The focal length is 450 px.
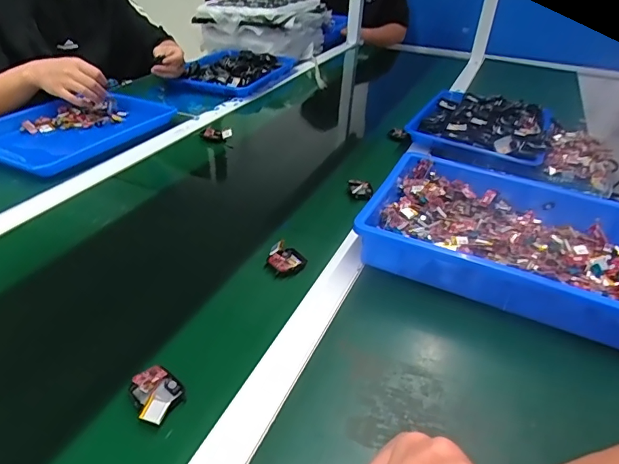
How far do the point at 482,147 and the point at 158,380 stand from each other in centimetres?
67.5

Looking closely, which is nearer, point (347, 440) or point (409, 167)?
point (347, 440)

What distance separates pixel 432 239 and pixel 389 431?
0.835ft

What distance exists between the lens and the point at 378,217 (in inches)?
23.39

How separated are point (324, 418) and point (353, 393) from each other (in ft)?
0.133

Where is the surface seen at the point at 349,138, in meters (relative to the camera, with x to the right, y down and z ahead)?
(0.182, -0.431, 2.062)

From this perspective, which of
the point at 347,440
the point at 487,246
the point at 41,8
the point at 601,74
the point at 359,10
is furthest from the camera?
the point at 601,74

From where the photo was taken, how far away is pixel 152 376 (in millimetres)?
399

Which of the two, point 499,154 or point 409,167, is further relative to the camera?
point 499,154

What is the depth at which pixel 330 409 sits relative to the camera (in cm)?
39.5

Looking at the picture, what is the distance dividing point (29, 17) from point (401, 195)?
2.964 feet

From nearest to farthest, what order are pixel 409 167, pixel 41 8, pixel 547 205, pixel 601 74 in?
pixel 547 205 < pixel 409 167 < pixel 41 8 < pixel 601 74

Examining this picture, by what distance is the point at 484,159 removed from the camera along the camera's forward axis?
80.1 centimetres

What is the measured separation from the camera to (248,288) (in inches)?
19.94

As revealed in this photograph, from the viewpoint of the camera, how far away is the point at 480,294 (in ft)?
1.675

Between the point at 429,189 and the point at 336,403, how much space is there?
365 millimetres

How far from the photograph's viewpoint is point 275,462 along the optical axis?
1.142 ft

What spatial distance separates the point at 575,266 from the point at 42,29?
3.855 ft

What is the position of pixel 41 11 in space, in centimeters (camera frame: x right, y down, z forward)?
(-60.6, -49.8, 101.6)

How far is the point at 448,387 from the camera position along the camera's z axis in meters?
0.424

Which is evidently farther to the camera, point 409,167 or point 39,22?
point 39,22

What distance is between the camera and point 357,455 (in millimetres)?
362

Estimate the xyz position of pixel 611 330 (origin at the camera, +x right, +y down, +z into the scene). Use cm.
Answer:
(30.9, 10.0, 45.9)
